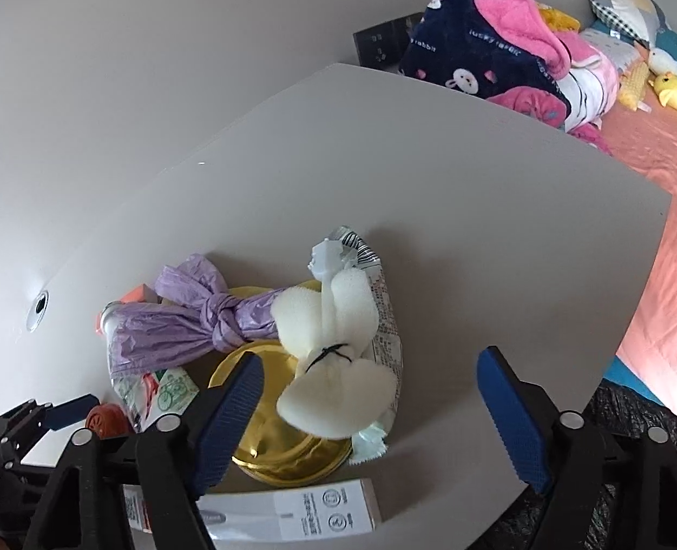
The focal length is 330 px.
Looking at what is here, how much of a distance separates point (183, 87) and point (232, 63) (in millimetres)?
75

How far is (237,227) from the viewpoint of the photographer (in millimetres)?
281

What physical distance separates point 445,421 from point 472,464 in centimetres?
2.9

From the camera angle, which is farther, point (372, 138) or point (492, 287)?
point (372, 138)

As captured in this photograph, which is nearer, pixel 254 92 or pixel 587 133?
pixel 254 92

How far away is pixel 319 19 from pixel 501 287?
0.46 metres

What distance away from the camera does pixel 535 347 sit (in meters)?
0.16

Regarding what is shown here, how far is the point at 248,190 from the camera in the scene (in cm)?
30.8

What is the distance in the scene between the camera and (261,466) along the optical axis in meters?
0.13

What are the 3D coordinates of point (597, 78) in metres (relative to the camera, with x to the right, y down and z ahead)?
(0.568, -0.445, 0.474)

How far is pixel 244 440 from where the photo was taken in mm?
140

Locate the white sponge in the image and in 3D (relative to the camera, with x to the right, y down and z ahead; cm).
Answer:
(336,380), at (-0.1, 3.9, 12.0)

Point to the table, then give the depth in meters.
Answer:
(477,207), 0.228 meters

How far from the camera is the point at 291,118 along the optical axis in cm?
37.3

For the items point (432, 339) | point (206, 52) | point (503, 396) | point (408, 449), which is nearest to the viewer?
point (503, 396)

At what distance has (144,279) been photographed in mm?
281

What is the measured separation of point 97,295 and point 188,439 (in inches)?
12.54

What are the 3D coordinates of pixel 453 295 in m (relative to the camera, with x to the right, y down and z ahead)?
(0.070, 0.013, 0.196)

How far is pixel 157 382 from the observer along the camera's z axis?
0.17 m
